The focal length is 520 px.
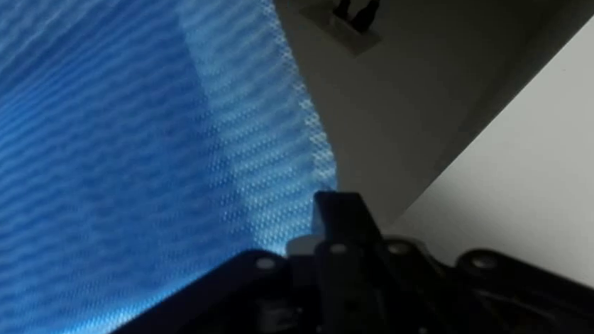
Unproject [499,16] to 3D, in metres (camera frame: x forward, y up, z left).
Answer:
(1.213, 0.337, -0.448)

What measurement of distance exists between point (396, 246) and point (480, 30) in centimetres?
106.1

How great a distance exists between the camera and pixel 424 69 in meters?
0.84

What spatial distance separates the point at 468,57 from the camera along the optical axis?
95.3 cm

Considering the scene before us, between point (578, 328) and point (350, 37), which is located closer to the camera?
point (578, 328)

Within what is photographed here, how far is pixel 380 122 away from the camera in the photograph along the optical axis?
675 mm

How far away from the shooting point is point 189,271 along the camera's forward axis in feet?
0.59

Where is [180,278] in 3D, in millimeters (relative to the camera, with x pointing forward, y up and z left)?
(181, -39, 41)

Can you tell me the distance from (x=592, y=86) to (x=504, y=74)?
54.3 cm

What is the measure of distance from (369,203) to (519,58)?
64.6 centimetres

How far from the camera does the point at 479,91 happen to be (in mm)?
869

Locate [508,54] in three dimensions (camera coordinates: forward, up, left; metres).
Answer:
(1.052, 0.217, -0.406)

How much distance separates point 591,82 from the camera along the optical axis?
1.335ft

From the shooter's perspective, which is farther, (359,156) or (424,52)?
(424,52)

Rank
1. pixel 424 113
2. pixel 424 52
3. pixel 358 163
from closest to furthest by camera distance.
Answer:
pixel 358 163, pixel 424 113, pixel 424 52

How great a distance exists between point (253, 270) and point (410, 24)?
0.91 metres

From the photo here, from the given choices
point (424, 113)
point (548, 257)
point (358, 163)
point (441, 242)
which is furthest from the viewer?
point (424, 113)

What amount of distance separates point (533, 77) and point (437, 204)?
14.6 cm

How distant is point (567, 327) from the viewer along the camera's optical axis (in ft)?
0.36

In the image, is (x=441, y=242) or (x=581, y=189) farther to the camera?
(x=441, y=242)

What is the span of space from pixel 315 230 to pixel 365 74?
0.61m

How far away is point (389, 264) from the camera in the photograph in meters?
0.12

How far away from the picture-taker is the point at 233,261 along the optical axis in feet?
0.39
